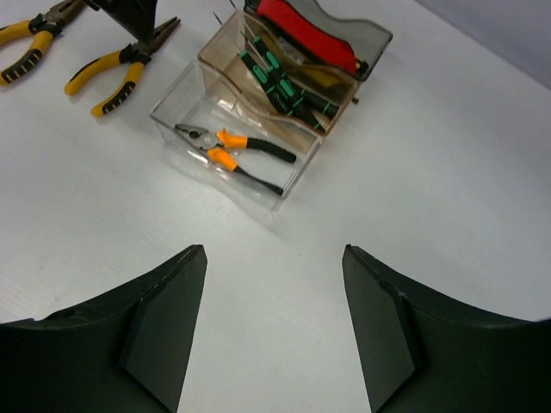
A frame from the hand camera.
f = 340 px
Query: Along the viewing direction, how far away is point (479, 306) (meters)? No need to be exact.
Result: 0.38m
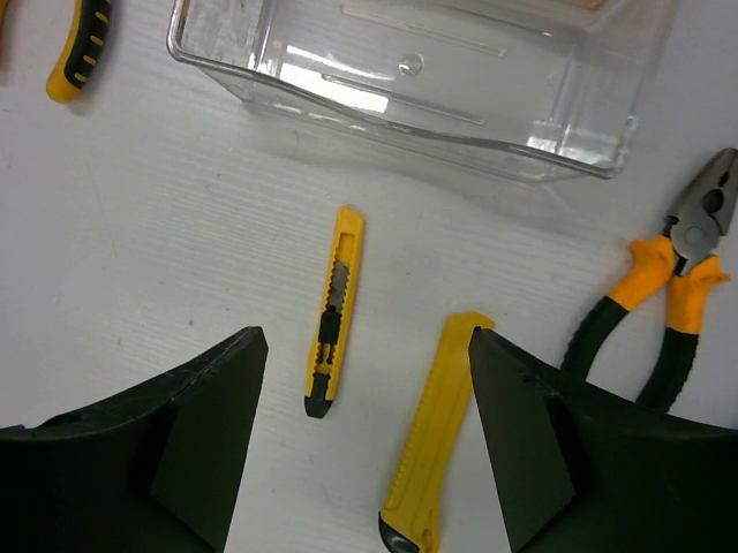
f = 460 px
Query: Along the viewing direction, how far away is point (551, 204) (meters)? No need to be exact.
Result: 0.21m
